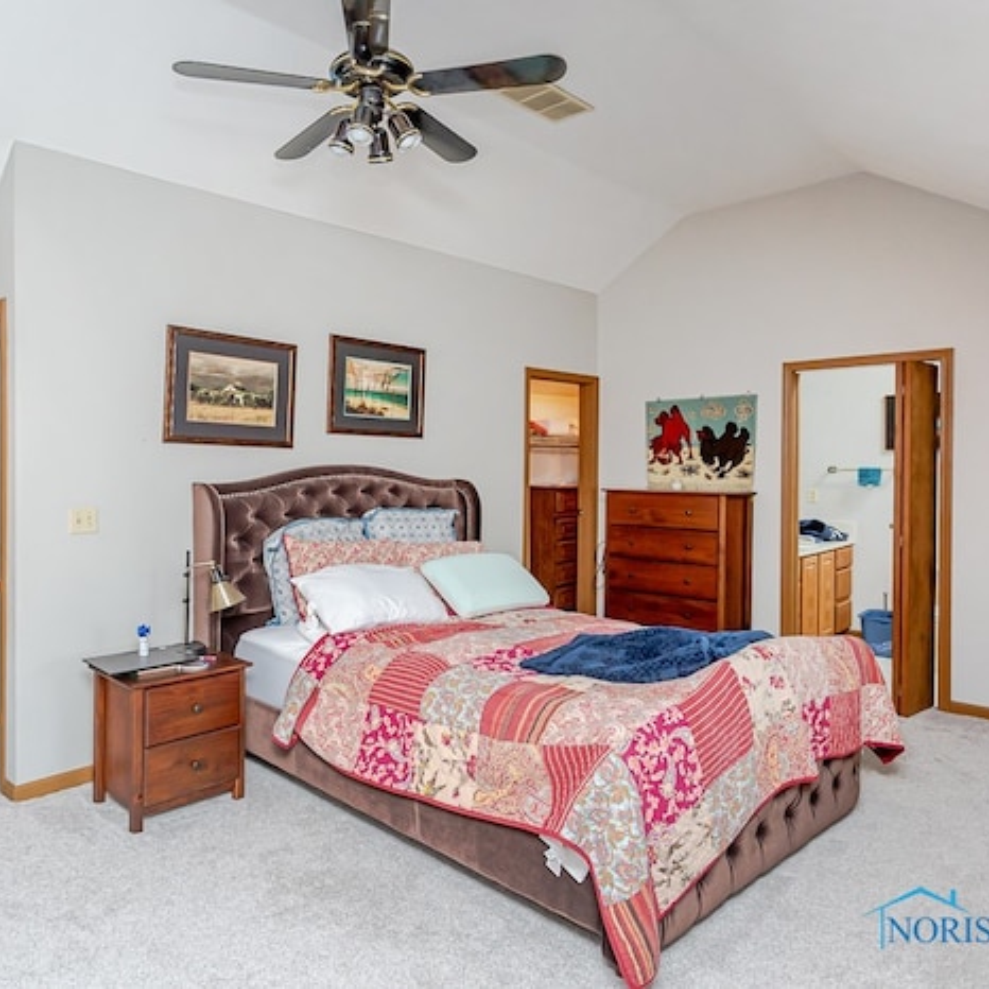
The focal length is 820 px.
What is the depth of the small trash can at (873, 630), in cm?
612.1
